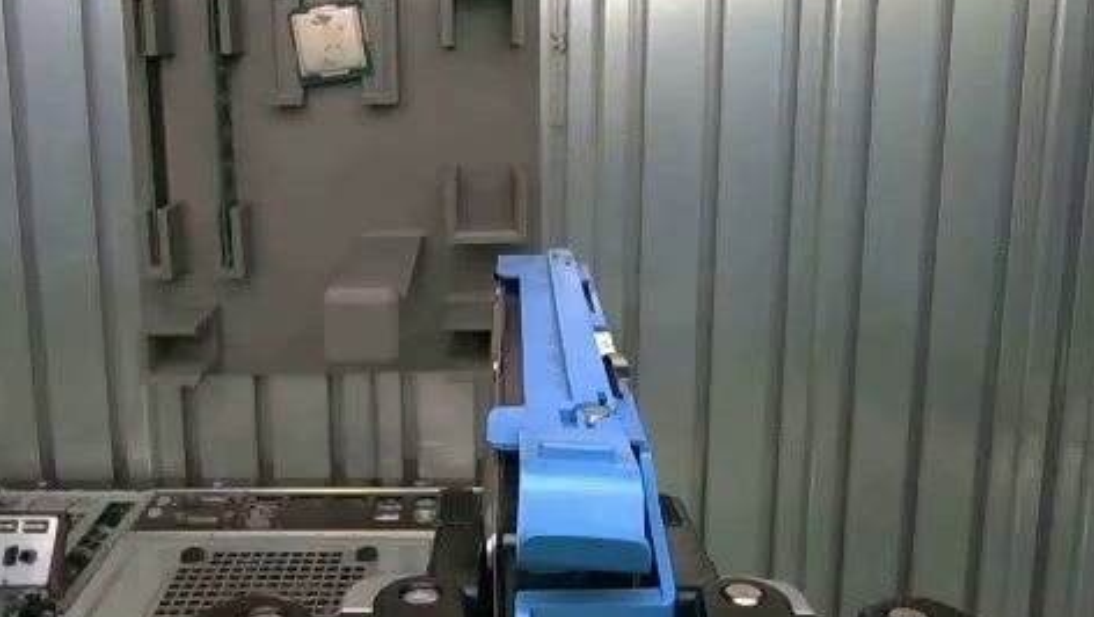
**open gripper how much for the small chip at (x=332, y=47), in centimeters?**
approximately 3.4 centimeters

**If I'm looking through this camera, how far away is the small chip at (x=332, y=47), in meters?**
approximately 0.447 meters

